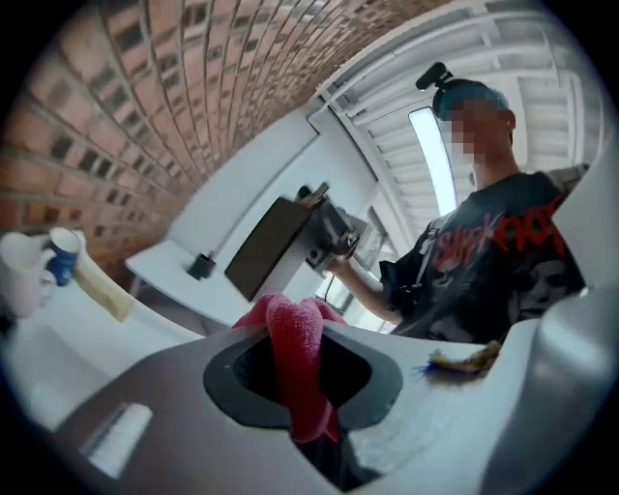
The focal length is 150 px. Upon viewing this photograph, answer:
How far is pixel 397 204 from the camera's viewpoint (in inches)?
77.58

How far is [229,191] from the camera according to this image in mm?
1016

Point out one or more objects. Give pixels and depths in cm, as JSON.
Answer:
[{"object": "cloth", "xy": [295, 353], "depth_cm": 6.8}, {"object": "dispenser", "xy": [273, 245], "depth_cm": 17.8}]

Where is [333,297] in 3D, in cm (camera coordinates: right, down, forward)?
(31.7, 78.5, 210.3)

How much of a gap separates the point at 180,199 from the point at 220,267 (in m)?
0.584

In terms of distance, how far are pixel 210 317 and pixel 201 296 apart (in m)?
0.210

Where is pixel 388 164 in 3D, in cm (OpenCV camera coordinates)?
(106.1, -112.2, 174.1)

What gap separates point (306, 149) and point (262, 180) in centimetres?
55.0

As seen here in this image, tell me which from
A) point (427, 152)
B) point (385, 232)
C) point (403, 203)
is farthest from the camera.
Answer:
point (385, 232)

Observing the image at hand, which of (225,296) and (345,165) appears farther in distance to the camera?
(345,165)

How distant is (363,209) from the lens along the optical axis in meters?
1.748

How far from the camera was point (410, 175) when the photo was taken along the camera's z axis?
164.7 centimetres

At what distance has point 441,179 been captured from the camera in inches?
40.51

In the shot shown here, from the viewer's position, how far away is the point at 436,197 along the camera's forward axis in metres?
1.218

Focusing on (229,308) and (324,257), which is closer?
(324,257)

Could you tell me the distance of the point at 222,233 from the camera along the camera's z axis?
103.6 centimetres

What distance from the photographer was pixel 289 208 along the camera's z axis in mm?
190

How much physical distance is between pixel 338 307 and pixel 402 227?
1.735m
